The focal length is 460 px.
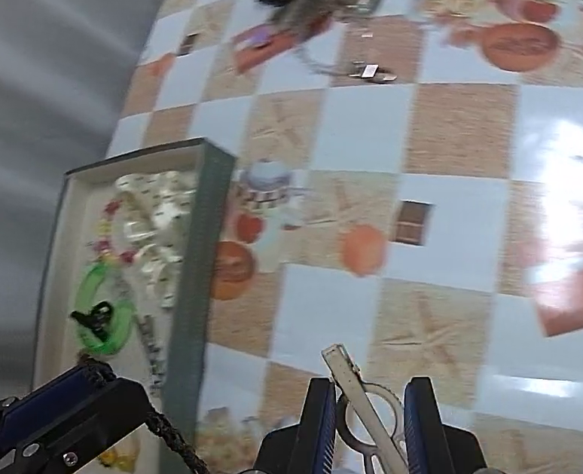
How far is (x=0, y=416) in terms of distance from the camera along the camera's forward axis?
6.19 inches

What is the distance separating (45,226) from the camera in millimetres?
659

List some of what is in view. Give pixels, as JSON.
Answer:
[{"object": "slim silver hair clip", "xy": [368, 427]}]

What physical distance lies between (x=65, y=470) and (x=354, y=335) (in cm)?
17.7

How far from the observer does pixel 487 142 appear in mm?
248

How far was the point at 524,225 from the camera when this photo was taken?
0.23 meters

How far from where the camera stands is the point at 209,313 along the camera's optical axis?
32.4 cm

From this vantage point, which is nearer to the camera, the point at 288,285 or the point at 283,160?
the point at 288,285

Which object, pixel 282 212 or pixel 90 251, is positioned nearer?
pixel 282 212

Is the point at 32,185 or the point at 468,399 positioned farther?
the point at 32,185

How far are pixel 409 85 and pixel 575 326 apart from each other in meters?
0.18

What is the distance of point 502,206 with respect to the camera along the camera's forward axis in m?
0.23

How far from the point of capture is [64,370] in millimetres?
418

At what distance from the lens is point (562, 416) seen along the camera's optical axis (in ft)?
0.62

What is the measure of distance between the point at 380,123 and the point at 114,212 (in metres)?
0.26

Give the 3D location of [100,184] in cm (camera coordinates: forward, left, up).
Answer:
(44.6, 19.7, 5.6)

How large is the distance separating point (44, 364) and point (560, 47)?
0.51 meters

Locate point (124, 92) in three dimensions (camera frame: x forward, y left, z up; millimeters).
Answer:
(716, 284, 242)
